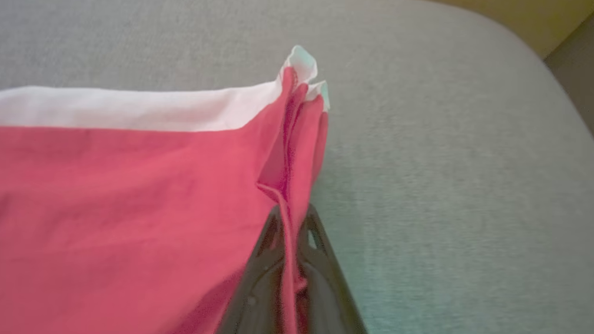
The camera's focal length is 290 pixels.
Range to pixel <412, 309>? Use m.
approximately 0.132 meters

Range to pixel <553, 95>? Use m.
approximately 0.242 meters

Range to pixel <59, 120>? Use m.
approximately 0.154 meters

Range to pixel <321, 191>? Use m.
approximately 0.155 meters

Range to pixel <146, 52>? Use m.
approximately 0.190 meters

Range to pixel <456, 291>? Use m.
approximately 0.139 meters

